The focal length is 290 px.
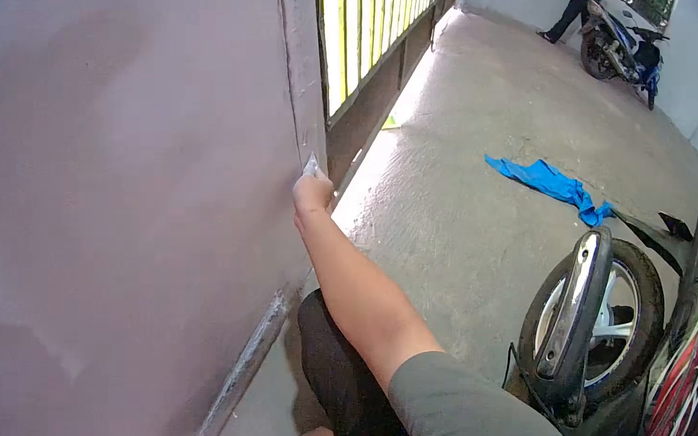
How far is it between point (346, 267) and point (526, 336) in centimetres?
71.3

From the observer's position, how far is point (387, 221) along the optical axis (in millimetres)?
960

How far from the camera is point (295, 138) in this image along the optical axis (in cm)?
47.2

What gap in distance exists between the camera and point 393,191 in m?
1.031

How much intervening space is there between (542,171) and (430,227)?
692 mm

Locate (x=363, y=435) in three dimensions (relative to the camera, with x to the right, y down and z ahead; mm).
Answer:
(26, 325, 351)

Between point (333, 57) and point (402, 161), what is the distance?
2.104 ft

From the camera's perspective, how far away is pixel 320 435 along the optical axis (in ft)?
1.315

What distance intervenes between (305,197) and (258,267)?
20.1 centimetres

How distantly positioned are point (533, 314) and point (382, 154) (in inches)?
31.32

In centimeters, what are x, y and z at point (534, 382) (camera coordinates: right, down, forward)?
(38.4, 32.3, 43.8)

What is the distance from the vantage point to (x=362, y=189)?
3.341 ft

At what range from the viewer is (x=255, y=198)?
457mm

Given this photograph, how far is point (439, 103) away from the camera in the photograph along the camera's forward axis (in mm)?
1328

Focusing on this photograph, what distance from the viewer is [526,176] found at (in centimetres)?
109.9

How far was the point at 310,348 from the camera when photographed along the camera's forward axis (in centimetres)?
41.3

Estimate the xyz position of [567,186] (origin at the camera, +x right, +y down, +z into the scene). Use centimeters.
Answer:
(100.9, -16.4, 107.8)
